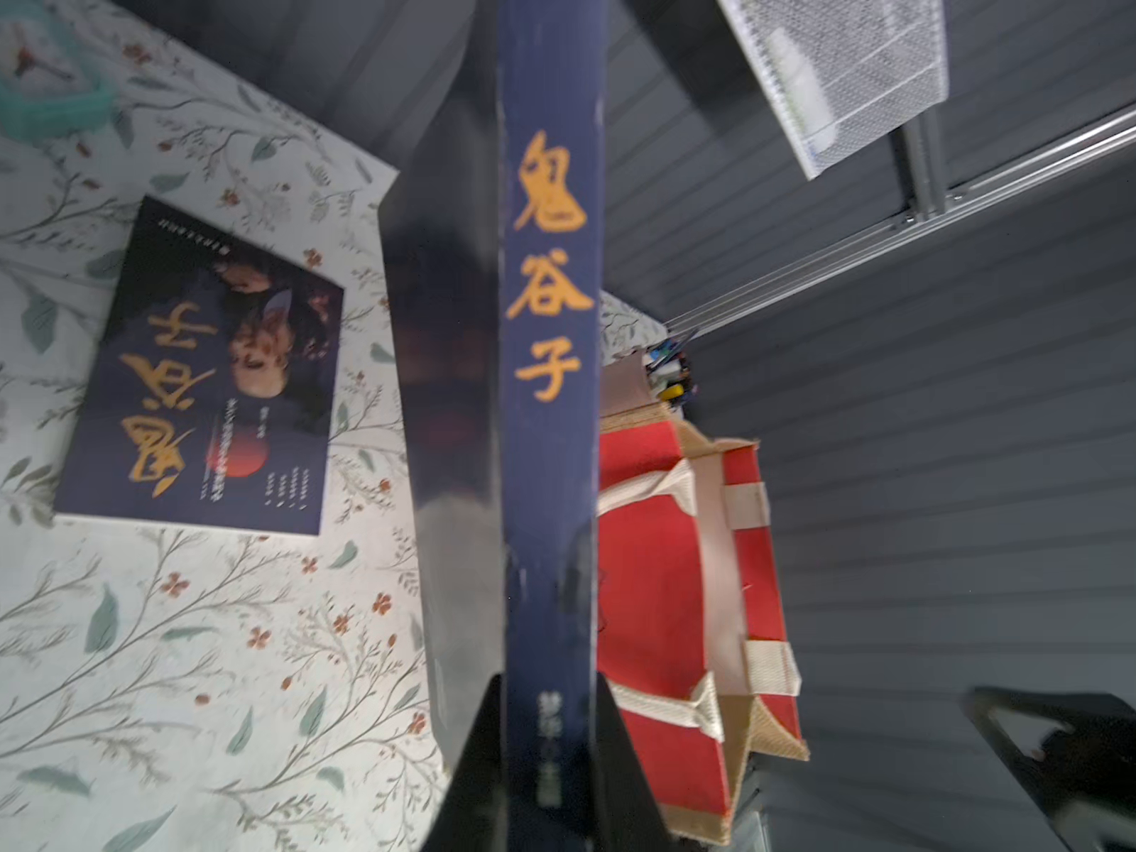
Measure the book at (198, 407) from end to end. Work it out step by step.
Real size: about 20.8 cm
Edges: (185, 524), (219, 229)
Size in pixels = sqrt((219 - 185)^2 + (524 - 229)^2) = 297 px
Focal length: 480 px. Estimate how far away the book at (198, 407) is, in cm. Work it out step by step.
Depth = focal length * real size / size in pixels = 480 * 20.8 / 297 = 33.6 cm
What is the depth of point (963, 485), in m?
0.658
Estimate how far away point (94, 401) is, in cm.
29.1
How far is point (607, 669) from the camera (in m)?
0.317
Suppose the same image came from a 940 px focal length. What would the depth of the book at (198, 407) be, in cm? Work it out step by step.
Depth = focal length * real size / size in pixels = 940 * 20.8 / 297 = 65.8 cm
